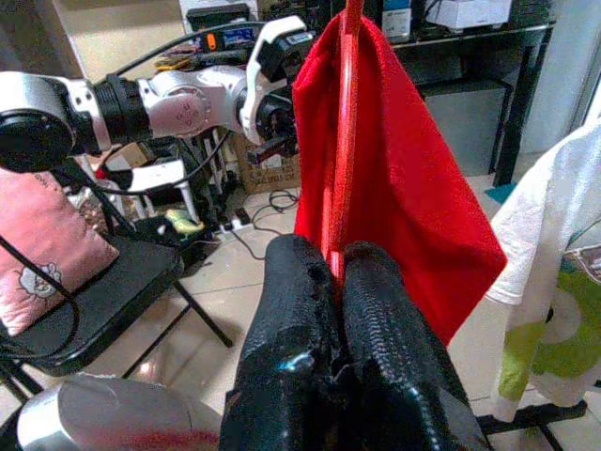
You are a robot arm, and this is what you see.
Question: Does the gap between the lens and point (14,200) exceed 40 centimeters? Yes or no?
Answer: Yes.

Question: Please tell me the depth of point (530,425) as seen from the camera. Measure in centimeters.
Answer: 89.8

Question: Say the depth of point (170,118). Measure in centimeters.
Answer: 36.6

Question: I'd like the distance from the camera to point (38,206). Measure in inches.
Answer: 33.8

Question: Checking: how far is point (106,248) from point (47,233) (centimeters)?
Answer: 14.2

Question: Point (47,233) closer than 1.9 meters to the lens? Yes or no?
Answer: Yes.

